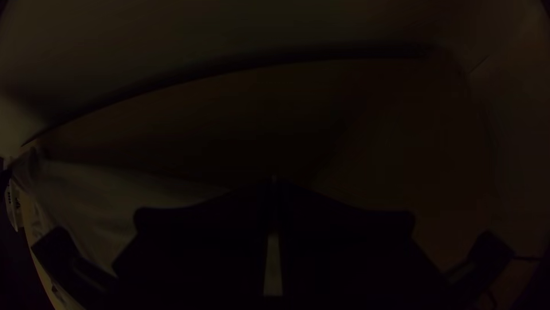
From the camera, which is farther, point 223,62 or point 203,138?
point 223,62

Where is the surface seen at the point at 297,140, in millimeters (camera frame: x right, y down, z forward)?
(20, 8, 170)

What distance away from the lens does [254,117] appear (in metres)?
0.176

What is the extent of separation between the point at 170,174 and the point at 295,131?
0.405ft

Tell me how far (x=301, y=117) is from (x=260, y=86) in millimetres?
49

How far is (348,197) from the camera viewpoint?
0.157 meters

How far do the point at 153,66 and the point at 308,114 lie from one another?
18.6 cm

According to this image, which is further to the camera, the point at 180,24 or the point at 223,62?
the point at 223,62

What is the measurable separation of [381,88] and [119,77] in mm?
312

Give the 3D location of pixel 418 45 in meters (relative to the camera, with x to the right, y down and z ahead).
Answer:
(0.213, -0.126, 0.212)

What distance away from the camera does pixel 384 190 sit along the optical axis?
0.515ft

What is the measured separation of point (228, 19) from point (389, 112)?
0.183 m

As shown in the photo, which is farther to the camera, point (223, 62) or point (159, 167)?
point (223, 62)

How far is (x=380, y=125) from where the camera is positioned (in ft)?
0.564

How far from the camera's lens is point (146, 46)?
161 mm

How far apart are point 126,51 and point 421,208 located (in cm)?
35.4

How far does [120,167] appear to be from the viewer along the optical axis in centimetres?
16.7

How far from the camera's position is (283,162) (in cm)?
16.5

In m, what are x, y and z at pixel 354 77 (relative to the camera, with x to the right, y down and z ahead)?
(0.082, -0.054, 0.184)

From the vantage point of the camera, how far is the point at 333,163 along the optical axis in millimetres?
165

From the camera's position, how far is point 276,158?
0.546 feet
